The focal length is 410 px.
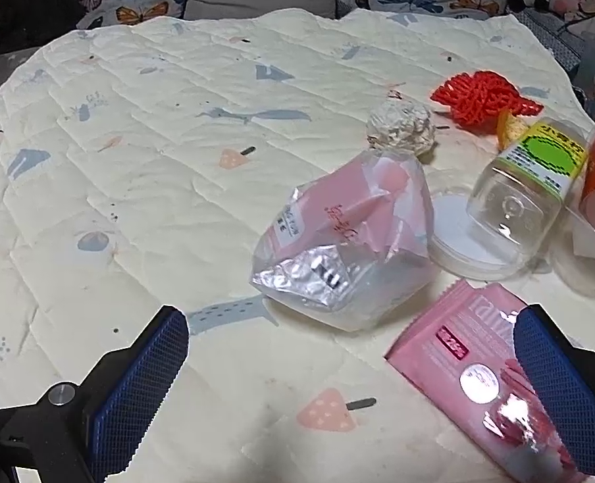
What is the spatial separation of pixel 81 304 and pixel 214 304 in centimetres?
8.7

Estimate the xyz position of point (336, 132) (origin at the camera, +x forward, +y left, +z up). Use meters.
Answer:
(0.343, -0.033, 0.094)

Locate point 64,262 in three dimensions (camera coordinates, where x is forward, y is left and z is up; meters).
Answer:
(0.247, 0.162, -0.019)

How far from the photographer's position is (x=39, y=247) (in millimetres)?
256

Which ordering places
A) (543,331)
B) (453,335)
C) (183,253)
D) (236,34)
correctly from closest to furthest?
(543,331) → (453,335) → (183,253) → (236,34)

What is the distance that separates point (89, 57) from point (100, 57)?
0.066 ft

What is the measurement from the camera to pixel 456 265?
0.241 meters

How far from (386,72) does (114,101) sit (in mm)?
309

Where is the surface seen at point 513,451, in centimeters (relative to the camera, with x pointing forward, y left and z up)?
(14.5, -9.2, -9.7)

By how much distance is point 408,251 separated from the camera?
18.7cm

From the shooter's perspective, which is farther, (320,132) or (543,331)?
(320,132)

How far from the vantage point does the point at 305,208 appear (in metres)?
0.224

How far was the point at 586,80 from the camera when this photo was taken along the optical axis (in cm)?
90.3

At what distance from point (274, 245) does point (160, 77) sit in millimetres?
305

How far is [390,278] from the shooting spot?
0.191 metres

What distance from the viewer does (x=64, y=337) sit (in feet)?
0.690

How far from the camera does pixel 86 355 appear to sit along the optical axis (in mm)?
204

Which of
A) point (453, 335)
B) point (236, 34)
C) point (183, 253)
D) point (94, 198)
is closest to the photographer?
point (453, 335)

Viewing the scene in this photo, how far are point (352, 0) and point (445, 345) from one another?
5.178 ft

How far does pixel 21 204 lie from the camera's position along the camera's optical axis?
11.25 inches

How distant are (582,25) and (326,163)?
52.06 inches

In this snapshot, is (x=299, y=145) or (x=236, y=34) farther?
(x=236, y=34)

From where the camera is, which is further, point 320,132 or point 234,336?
point 320,132
